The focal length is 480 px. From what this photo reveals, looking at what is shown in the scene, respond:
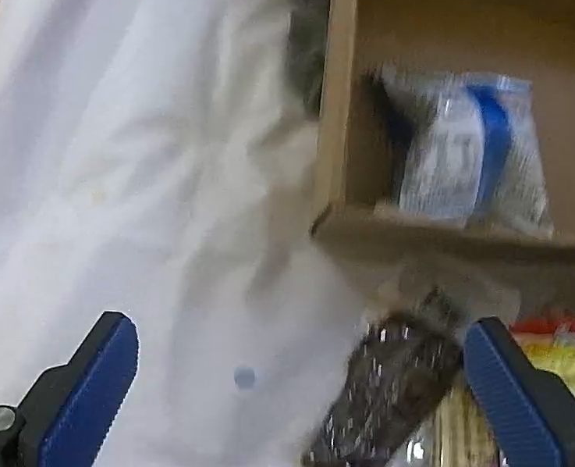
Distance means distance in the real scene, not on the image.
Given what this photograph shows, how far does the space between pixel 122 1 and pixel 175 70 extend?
0.08 meters

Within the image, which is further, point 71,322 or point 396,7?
point 396,7

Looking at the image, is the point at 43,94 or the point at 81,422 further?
the point at 43,94

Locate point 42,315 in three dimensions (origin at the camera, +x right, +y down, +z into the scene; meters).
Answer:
(-0.141, 0.050, 0.250)

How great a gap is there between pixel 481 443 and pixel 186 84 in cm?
27.8

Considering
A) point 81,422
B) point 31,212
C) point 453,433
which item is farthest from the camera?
point 31,212

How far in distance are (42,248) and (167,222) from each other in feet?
0.27

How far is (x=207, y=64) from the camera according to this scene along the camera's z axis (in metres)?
0.32

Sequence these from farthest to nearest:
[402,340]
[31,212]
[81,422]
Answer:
[31,212] > [402,340] > [81,422]

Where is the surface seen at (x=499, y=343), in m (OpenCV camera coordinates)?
(0.048, 0.026, 0.101)

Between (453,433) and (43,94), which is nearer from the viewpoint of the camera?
(453,433)

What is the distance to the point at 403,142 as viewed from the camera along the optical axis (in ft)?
0.89

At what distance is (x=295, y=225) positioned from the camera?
0.904 feet

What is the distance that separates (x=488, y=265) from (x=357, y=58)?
0.15 m

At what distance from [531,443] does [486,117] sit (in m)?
0.20

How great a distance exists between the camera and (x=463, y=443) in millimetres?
206

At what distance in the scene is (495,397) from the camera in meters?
0.10

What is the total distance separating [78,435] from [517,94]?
0.27 m

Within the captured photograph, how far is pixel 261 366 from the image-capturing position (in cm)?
24.6

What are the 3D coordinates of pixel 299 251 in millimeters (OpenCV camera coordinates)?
(7, 10, 270)

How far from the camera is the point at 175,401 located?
0.24m

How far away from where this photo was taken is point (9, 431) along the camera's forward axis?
7.0 centimetres

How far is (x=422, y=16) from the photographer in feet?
0.97
